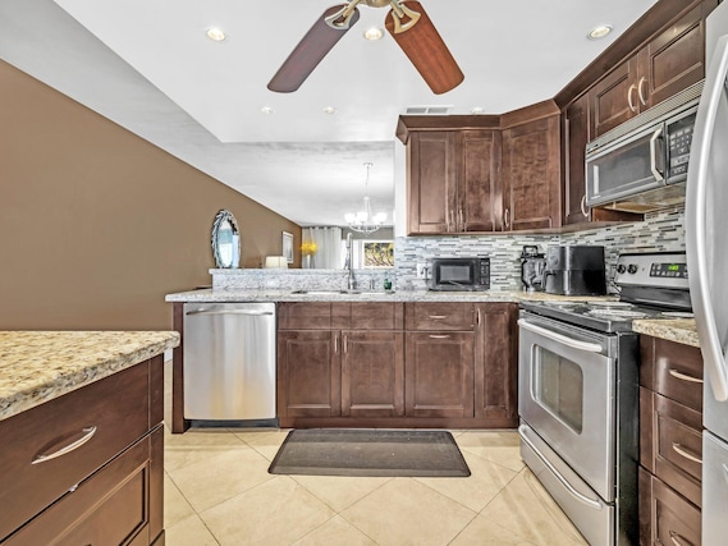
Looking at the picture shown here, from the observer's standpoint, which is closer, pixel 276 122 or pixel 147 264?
pixel 276 122

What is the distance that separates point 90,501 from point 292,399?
5.78 ft

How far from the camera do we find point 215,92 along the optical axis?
97.6 inches

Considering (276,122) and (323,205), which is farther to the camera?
(323,205)

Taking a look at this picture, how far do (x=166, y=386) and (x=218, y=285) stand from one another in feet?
3.60

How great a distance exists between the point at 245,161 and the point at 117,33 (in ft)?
8.82

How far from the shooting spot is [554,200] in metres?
2.51

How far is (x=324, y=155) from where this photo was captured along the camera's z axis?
13.8ft

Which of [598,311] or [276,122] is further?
[276,122]

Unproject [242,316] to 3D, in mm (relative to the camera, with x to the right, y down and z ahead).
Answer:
(-806, 289, 2417)

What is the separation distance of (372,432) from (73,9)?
109 inches

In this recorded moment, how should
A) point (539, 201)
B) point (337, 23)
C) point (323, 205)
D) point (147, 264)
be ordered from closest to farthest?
point (337, 23)
point (539, 201)
point (147, 264)
point (323, 205)

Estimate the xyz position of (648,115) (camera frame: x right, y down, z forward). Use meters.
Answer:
(1.25, -0.69, 1.58)

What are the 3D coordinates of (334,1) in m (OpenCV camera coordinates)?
(-0.13, -1.22, 1.64)

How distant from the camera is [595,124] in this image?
2.17m

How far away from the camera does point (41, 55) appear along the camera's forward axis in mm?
2120

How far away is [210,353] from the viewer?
2415 mm

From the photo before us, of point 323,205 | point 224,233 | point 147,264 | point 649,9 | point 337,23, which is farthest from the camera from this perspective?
point 323,205

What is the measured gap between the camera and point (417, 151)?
278 cm

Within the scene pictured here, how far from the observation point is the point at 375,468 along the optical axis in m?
1.99

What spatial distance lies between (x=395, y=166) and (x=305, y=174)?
2.28 metres

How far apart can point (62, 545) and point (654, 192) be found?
91.5 inches

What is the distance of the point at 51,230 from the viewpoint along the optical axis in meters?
2.59
